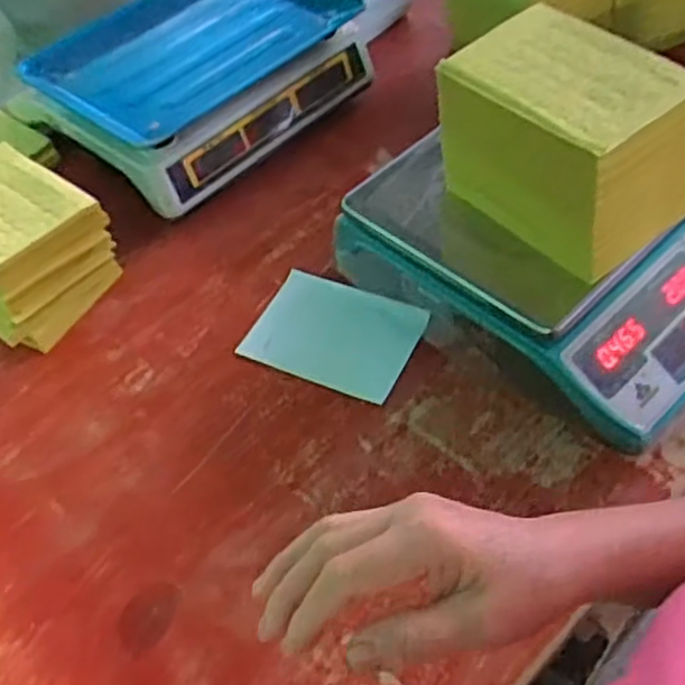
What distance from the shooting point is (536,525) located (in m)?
0.398

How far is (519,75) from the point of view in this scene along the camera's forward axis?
61.6cm

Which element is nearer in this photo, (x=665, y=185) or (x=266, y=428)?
(x=665, y=185)

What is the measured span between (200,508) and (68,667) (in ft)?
0.472

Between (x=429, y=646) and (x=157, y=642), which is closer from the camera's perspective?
(x=429, y=646)

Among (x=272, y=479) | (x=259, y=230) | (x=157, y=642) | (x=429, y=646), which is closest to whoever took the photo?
(x=429, y=646)

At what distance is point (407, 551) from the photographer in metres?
0.365

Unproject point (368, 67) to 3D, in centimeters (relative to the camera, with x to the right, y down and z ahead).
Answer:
(3.1, -32.7, 95.9)

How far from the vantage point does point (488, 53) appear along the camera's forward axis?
0.636 metres

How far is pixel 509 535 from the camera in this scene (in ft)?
1.258

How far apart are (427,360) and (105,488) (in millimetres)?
290

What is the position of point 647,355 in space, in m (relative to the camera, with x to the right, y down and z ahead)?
(0.236, 0.010, 0.625)

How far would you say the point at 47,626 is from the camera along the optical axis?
1.972ft

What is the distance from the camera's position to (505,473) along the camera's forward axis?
633 millimetres

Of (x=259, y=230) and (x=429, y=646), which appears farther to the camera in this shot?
(x=259, y=230)

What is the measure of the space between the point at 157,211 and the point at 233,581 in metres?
0.412

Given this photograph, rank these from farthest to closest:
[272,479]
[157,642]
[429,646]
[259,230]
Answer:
[259,230] > [272,479] > [157,642] > [429,646]

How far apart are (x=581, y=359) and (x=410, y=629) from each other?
0.315 meters

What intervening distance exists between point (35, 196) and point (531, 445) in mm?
500

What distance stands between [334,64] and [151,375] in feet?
1.396

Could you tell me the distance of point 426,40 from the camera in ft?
3.323

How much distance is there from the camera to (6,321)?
2.449 ft

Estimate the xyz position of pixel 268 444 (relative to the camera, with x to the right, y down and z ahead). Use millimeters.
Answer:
(-61, 84, 673)
